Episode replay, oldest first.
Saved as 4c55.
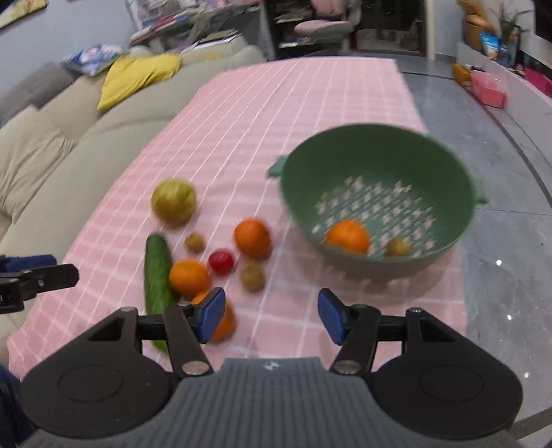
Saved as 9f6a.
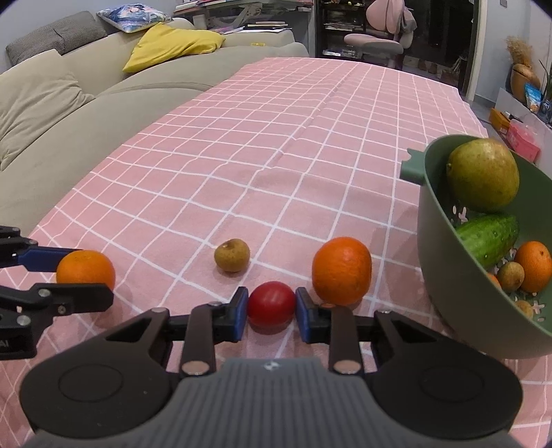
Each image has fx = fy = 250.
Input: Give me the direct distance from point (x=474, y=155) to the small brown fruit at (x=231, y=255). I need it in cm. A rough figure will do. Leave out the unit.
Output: 20
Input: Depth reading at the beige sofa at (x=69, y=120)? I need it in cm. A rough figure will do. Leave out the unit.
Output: 57
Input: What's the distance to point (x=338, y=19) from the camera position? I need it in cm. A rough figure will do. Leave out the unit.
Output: 187
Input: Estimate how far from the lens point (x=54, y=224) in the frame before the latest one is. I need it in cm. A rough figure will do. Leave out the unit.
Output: 49
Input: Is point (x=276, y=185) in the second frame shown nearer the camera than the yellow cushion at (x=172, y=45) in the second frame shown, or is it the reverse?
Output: point (x=276, y=185) in the second frame shown
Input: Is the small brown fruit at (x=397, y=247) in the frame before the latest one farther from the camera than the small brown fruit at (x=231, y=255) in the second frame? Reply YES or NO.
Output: YES
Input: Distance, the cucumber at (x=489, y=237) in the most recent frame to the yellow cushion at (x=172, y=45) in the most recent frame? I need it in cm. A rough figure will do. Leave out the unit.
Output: 135
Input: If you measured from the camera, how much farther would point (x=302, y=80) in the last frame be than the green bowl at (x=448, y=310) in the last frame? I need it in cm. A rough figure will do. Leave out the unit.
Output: 43
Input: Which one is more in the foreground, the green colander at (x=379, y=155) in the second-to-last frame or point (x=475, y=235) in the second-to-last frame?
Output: green colander at (x=379, y=155) in the second-to-last frame
